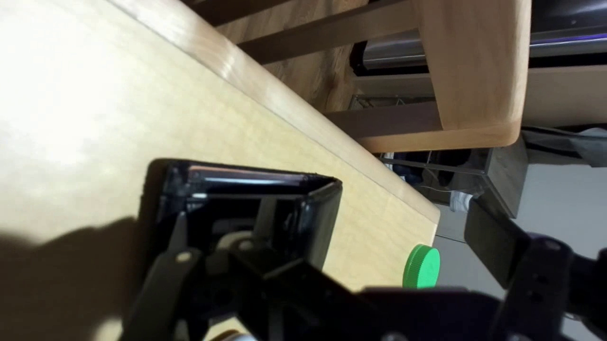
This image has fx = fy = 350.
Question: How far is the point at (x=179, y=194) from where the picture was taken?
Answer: 15.6cm

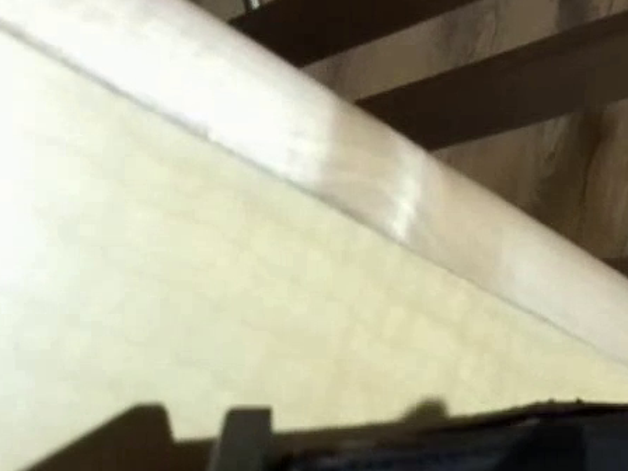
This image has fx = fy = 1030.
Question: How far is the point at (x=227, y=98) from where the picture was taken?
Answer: 17.8cm

